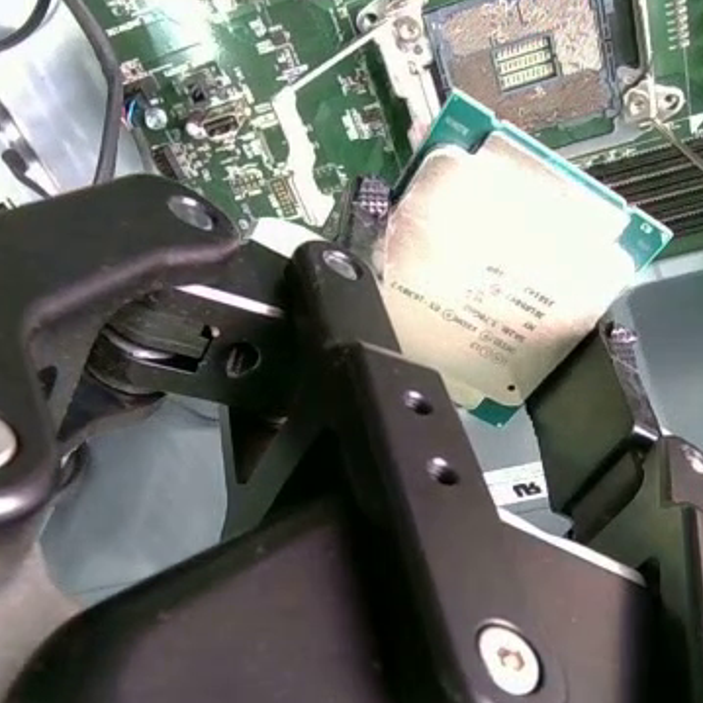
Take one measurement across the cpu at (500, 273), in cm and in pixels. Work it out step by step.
Physical size ≈ 4.5 cm
Endpoints: (392, 200), (586, 332)
Size in the image = √((586 − 392)² + (332 − 200)²) = 235 px
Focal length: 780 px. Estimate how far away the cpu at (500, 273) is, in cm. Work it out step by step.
Depth = focal length × physical size / size in the image = 780 × 4.5 / 235 = 14.9 cm
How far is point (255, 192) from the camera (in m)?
0.30
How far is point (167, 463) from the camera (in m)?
0.32
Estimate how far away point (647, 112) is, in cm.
27.6
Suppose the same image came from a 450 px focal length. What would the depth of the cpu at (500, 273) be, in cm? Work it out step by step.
Depth = focal length × physical size / size in the image = 450 × 4.5 / 235 = 8.6 cm
